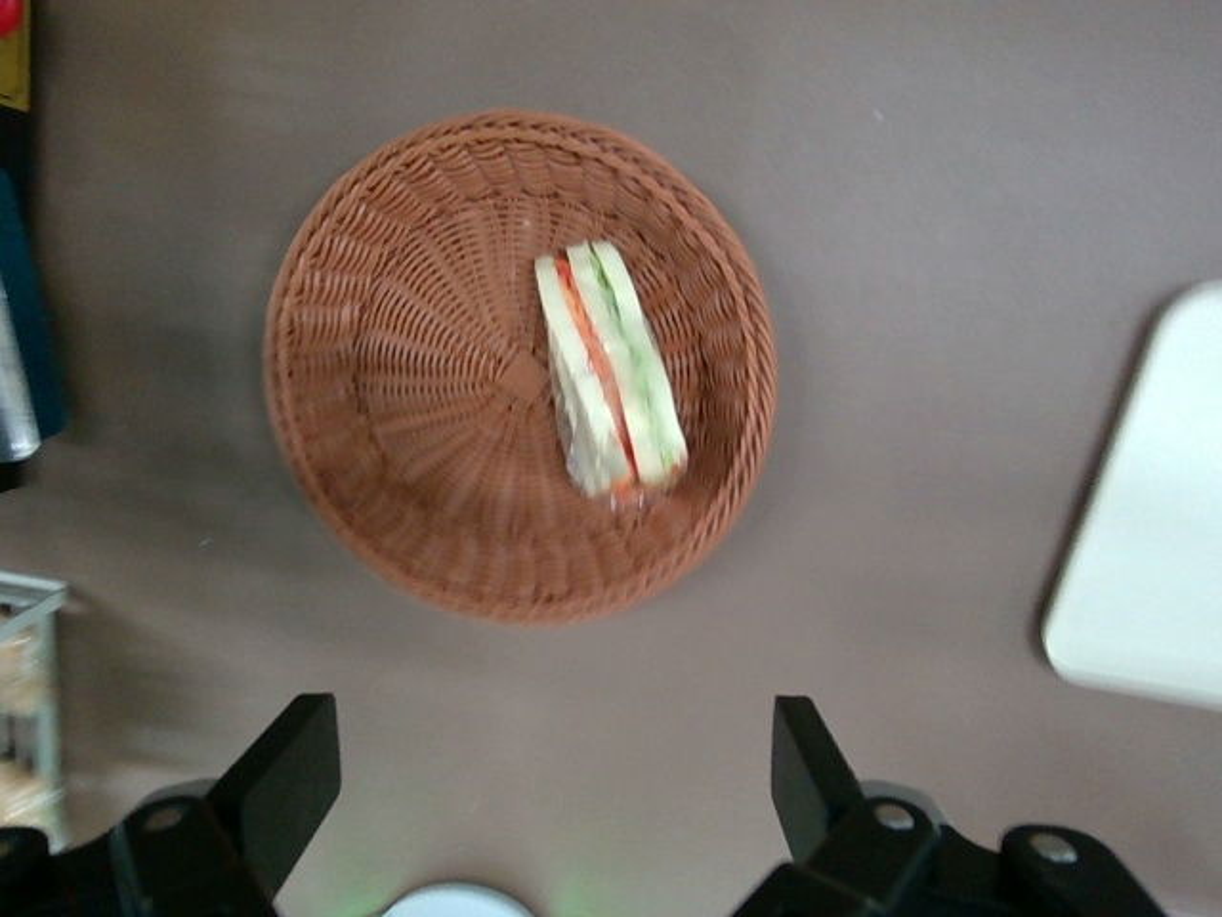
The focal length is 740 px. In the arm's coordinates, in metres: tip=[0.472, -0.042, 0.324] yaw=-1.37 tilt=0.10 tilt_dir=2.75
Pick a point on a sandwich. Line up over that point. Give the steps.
Sandwich: at (611, 371)
Where the gripper would land: (610, 474)
Offset right in the picture ≈ 0.000 m
Offset up in the picture ≈ 0.046 m
Picture right, in the arm's axes = (cos(yaw), sin(yaw)) = (cos(-1.37), sin(-1.37)) = (0.199, -0.980)
Picture up, in the arm's axes = (-sin(yaw), cos(yaw)) = (0.980, 0.199)
Move = offset right × picture right + offset up × picture up = 0.000 × (0.199, -0.980) + 0.046 × (0.980, 0.199) = (0.045, 0.009) m
Target = tip + move = (0.472, -0.042) + (0.045, 0.009) = (0.517, -0.033) m
Distance to move = √(0.045² + 0.009²) = 0.046 m
Lined up already (within 0.02 m)? 0.046 ≥ 0.02, so no
